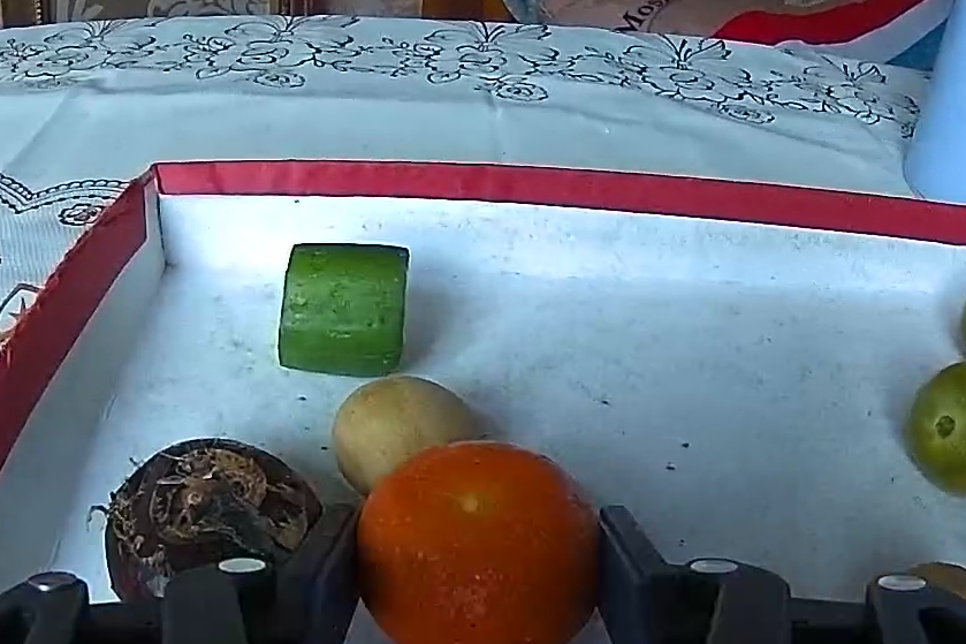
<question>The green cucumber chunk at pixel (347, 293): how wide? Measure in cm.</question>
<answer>About 2.9 cm</answer>
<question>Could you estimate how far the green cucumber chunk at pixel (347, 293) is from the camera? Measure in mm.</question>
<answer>About 202 mm</answer>
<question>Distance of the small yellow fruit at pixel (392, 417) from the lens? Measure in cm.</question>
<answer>About 17.3 cm</answer>
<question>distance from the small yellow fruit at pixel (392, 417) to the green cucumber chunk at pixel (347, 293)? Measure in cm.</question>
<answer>About 4.1 cm</answer>
